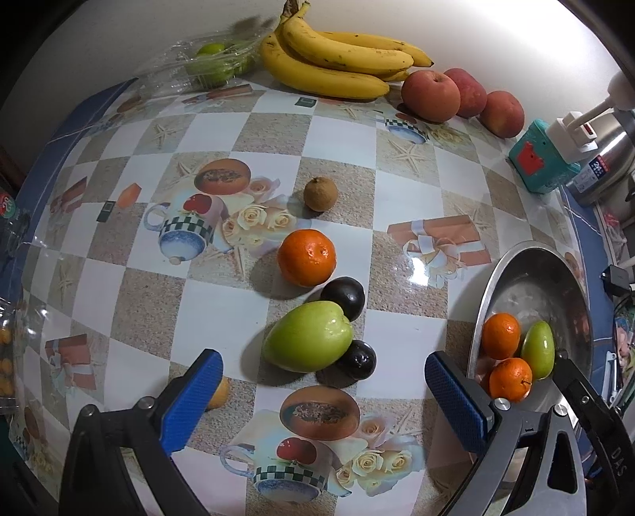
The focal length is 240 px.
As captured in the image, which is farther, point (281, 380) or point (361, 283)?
point (361, 283)

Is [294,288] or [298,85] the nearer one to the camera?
[294,288]

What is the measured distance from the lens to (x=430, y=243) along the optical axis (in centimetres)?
18.5

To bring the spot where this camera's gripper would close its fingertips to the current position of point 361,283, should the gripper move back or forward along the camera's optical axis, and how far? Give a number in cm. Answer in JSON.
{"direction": "forward", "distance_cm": 4.1}

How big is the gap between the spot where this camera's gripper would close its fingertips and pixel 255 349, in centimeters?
5.0

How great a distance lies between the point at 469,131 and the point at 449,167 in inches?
4.38

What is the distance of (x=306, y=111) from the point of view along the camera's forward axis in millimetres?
213

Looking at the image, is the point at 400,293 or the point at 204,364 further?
the point at 400,293

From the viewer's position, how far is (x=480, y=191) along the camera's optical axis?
207 millimetres

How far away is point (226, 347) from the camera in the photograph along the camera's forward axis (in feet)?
0.496

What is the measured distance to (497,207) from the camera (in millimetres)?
204

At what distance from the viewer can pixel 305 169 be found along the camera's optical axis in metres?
0.192

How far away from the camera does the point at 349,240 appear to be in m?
0.179

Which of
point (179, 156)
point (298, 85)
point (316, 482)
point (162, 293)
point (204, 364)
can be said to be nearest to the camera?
point (204, 364)

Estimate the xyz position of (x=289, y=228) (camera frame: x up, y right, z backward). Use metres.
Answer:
(0.038, -0.024, -0.176)

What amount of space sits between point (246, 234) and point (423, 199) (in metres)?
0.153

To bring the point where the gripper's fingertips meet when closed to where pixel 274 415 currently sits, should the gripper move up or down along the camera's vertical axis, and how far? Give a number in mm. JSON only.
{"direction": "down", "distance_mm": 55}

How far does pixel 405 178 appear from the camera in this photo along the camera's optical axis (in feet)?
0.656

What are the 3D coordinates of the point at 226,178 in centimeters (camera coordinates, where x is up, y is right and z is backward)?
(8.7, -8.2, -18.5)

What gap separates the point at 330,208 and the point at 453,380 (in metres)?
0.149

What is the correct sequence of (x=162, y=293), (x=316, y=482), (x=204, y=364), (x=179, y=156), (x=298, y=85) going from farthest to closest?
(x=298, y=85)
(x=179, y=156)
(x=162, y=293)
(x=316, y=482)
(x=204, y=364)

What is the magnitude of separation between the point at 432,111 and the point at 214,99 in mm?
260

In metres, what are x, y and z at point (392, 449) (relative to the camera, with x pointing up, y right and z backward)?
(-0.123, 0.051, -0.139)

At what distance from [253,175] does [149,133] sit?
167 millimetres

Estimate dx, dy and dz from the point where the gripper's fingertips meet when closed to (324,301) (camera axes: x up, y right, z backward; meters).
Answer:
(0.023, 0.002, -0.003)

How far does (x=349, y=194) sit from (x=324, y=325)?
11.6cm

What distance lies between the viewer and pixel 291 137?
0.201m
